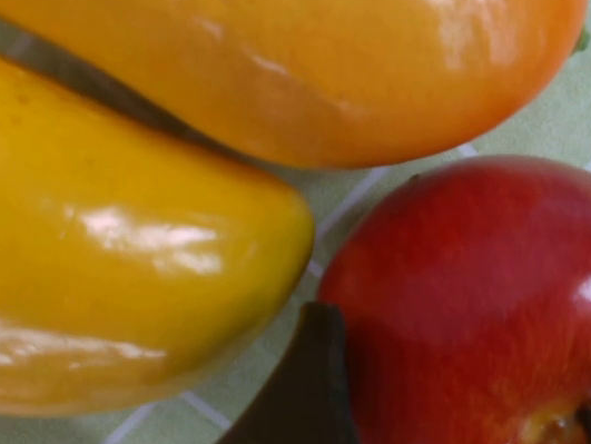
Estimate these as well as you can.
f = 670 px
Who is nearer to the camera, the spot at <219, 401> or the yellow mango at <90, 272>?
The spot at <219, 401>

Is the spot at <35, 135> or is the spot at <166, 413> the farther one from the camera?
The spot at <35, 135>

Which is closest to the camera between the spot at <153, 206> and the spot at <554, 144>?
The spot at <153, 206>

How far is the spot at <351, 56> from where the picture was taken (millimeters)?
102 millimeters

